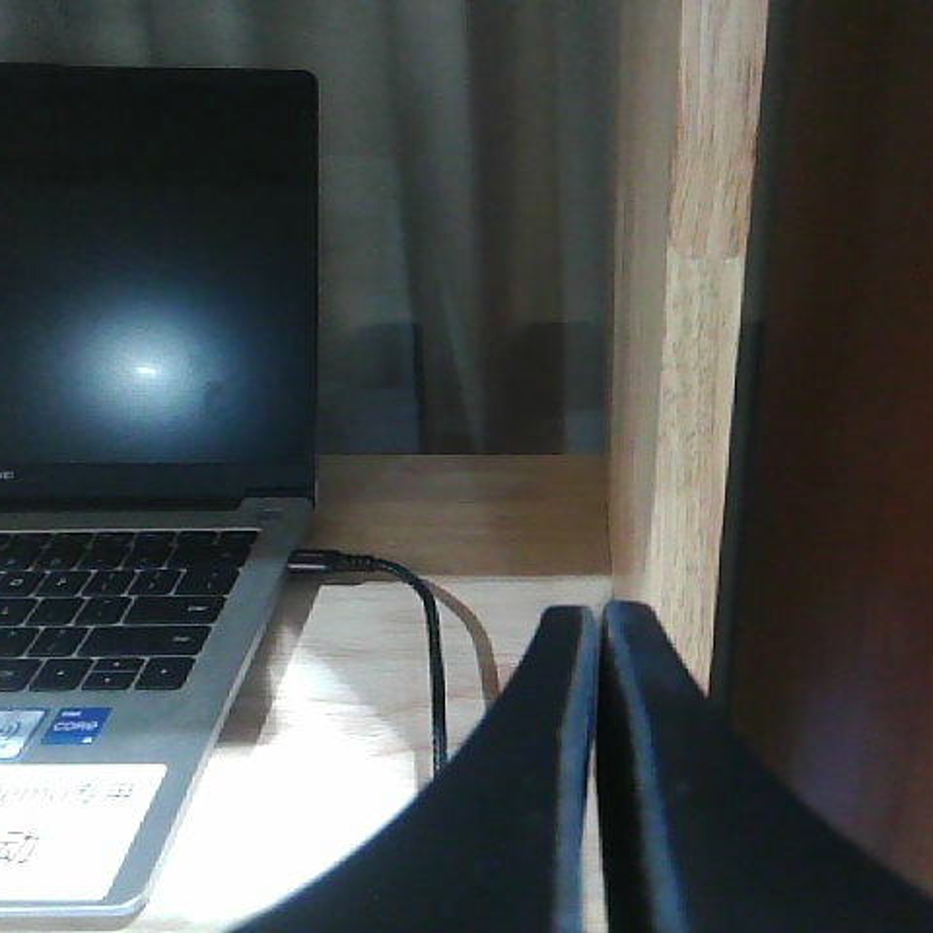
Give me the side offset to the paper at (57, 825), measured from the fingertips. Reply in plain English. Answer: Should be 6.8 in left.
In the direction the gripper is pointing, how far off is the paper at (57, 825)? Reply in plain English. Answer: The paper at (57, 825) is 5.8 in ahead.
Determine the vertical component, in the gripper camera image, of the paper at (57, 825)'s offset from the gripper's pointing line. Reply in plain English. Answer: Approximately 6.3 in down.
